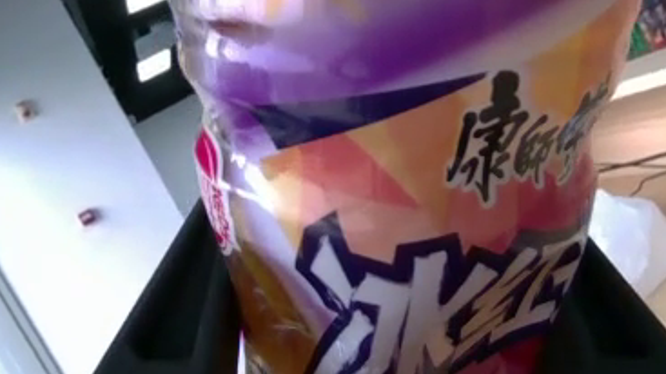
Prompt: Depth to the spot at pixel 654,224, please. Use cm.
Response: 59.2

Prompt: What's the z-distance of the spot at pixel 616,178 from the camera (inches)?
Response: 36.8

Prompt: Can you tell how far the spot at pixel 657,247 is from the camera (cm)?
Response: 58.5

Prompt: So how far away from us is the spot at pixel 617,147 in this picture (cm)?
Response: 96.0

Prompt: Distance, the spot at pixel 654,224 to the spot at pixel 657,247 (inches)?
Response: 1.0

